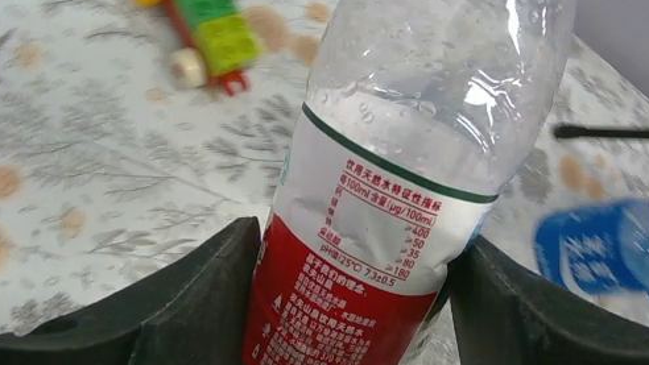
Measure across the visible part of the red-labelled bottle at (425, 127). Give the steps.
True size: about 5.1 cm
Edge pixels: (308, 86), (521, 162)
Size in pixels = sqrt((521 - 308)^2 + (162 - 86)^2) = 226 px
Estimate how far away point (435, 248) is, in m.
0.11
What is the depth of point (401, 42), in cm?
10.6
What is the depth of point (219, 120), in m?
0.37
